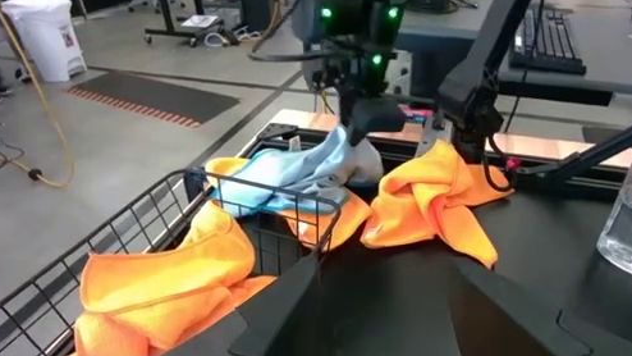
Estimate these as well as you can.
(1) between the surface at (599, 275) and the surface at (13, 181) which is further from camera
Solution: the surface at (13, 181)
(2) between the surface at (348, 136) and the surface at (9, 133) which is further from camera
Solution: the surface at (9, 133)
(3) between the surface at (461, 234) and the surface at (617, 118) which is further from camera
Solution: the surface at (617, 118)
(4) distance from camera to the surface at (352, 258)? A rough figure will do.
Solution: 21 inches
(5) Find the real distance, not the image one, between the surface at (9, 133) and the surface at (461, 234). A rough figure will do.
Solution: 131 inches
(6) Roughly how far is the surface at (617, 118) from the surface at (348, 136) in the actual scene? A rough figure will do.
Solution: 114 inches
